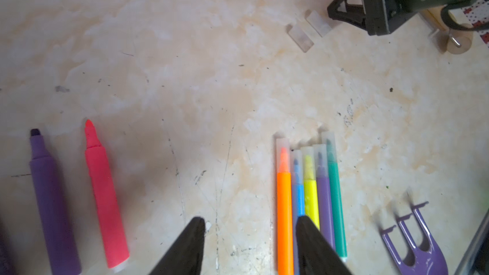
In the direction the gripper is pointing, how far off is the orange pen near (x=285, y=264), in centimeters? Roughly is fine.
5 cm

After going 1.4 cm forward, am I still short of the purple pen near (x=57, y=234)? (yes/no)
yes

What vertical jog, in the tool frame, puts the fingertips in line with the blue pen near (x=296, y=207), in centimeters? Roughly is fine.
8 cm down

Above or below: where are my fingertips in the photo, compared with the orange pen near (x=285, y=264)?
above

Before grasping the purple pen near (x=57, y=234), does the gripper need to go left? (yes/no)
yes

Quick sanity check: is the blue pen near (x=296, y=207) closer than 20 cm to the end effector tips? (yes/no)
yes

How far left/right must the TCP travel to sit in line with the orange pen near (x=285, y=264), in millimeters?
35 mm right

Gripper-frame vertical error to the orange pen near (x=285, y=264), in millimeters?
115 mm down

